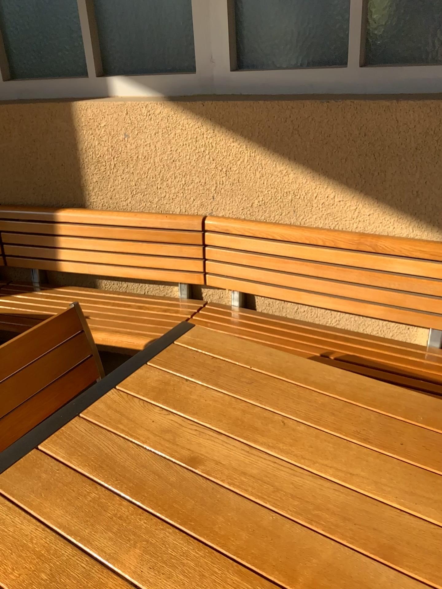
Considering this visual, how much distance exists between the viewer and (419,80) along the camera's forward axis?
1646 millimetres

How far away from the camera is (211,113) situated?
191 centimetres

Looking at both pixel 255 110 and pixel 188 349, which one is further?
pixel 255 110

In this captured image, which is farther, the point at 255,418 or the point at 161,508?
the point at 255,418

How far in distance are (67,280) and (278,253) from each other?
113 cm

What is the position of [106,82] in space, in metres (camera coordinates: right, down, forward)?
(-0.52, -0.93, 2.19)

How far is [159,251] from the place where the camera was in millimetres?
2197

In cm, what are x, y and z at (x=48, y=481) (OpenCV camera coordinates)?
(-33, 35, 93)

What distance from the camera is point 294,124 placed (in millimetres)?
1798

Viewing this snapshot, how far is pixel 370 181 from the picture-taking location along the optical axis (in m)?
1.76

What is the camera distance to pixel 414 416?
1.04 m

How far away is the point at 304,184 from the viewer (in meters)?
1.88

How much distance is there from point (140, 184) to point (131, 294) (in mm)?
514

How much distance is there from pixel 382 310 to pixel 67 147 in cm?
154

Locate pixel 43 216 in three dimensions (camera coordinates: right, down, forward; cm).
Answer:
(-84, -36, 233)

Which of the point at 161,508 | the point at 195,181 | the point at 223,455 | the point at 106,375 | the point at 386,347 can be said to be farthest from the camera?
the point at 195,181

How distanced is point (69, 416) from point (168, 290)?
1227mm

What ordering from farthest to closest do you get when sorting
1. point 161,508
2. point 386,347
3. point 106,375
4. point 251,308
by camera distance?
1. point 251,308
2. point 386,347
3. point 106,375
4. point 161,508

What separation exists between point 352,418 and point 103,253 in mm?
1567

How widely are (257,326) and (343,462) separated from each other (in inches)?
42.5

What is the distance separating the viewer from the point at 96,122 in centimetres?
213

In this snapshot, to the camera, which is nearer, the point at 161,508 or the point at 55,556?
the point at 55,556

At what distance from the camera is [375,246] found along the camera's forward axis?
1.76 meters
